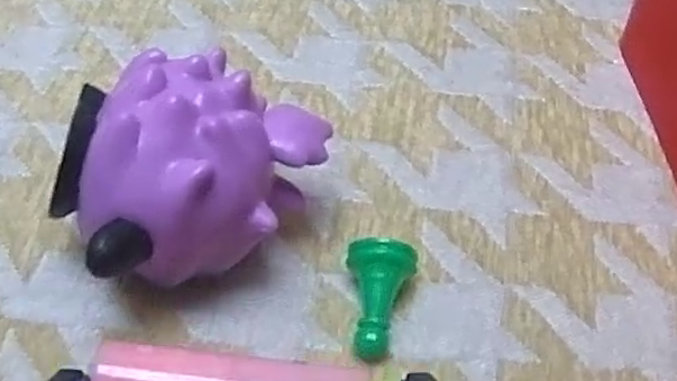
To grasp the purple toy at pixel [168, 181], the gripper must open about 5 centimeters.
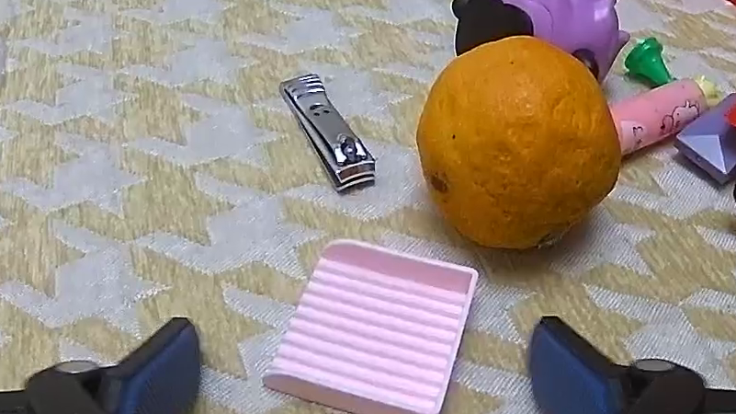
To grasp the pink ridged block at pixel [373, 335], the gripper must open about 4 centimeters.
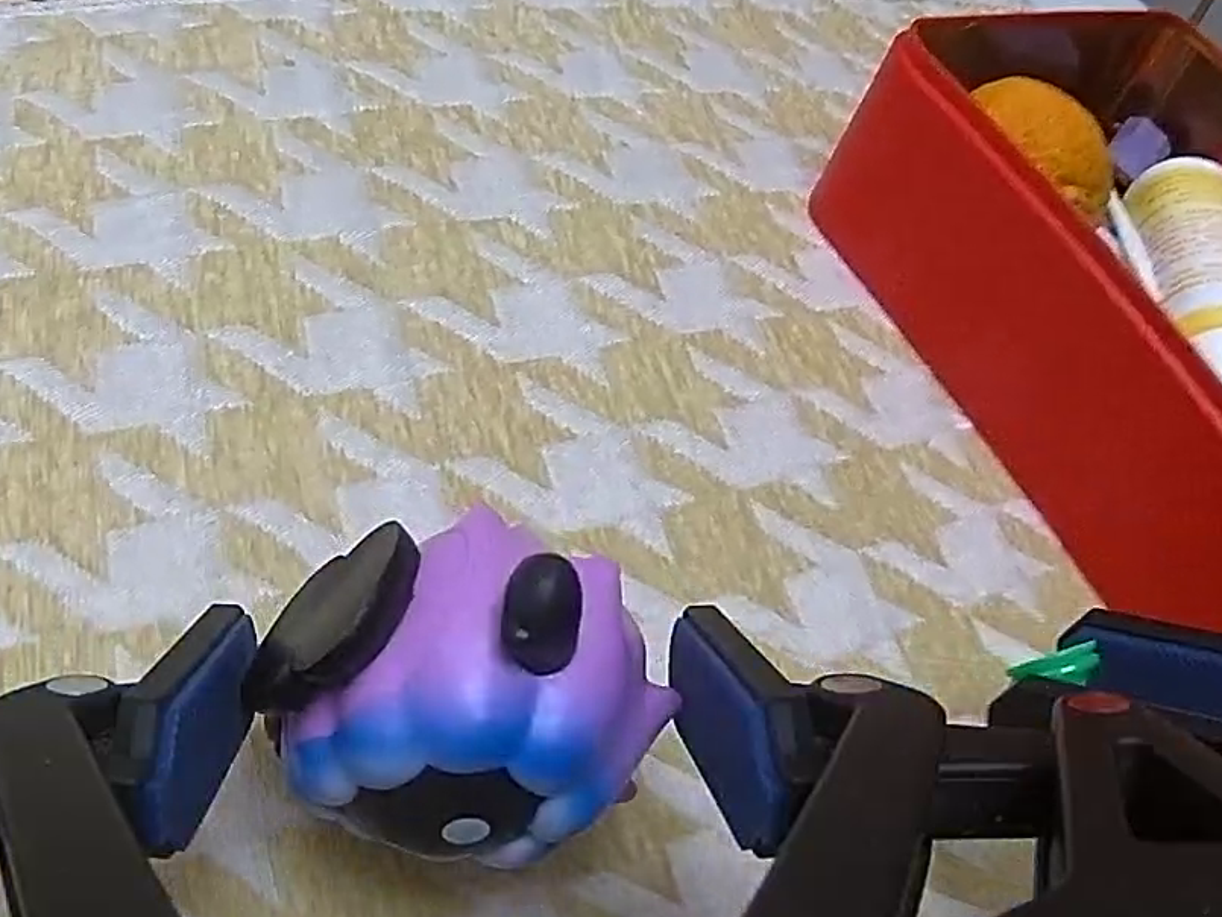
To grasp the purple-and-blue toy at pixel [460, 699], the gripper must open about 5 centimeters.
